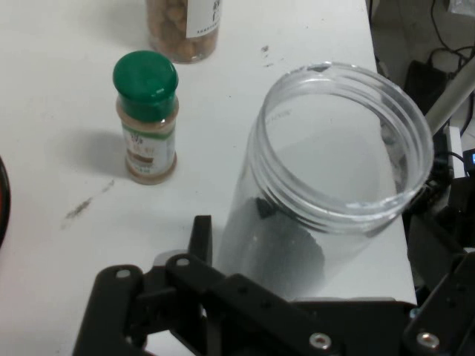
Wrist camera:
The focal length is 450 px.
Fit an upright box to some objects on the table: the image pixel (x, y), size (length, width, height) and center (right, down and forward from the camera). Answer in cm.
1. clear plastic jar: [266, 195], [5.8, 5.8, 18.0], [2.5, 2.9, 22.8] cm
2. green-capped spice bottle: [145, 82], [3.4, 3.3, 10.1], [-5.8, -3.3, 29.5] cm

